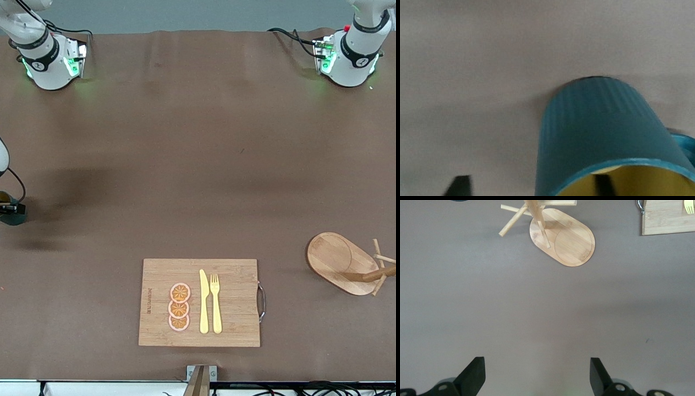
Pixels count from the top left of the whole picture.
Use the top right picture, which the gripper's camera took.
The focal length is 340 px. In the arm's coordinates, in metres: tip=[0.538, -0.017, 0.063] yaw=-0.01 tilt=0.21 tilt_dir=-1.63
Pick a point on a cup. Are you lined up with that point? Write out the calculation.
Cup: at (601, 118)
Spot straight below the gripper: (532, 190)
Error right in the image ≈ 0.033 m
Error up in the image ≈ 0.036 m
Image right, in the arm's axes = (cos(yaw), sin(yaw)) = (cos(-0.01), sin(-0.01)) = (1.000, -0.010)
Image up, in the arm's axes = (-sin(yaw), cos(yaw)) = (0.010, 1.000)
Move = error right · image right + error up · image up = 0.033 · (1.000, -0.010) + 0.036 · (0.010, 1.000) = (0.033, 0.036) m
New position = tip + move = (0.538, -0.017) + (0.033, 0.036) = (0.571, 0.019) m
Distance to move = √(0.033² + 0.036²) = 0.049 m
Lined up (within 0.02 m)? 0.049 ≥ 0.02, so no
